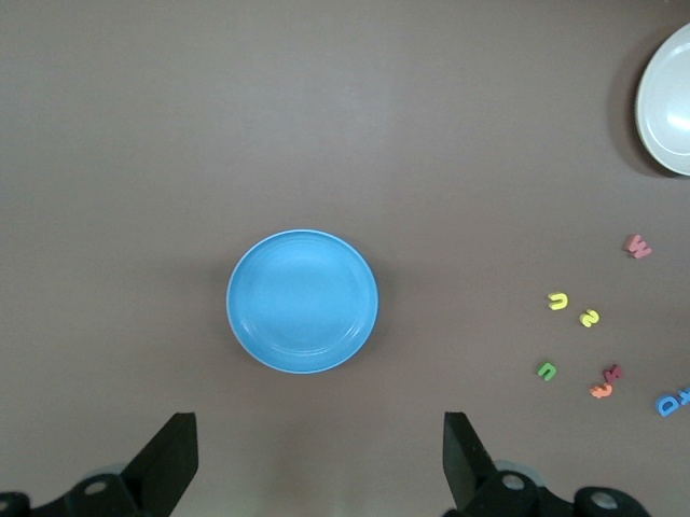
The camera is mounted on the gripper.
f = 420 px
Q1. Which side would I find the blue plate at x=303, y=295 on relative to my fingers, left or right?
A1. left

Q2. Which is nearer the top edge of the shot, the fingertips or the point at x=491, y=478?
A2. the fingertips

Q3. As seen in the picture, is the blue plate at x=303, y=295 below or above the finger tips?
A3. above

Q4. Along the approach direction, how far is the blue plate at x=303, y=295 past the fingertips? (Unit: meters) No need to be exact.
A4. 0.40

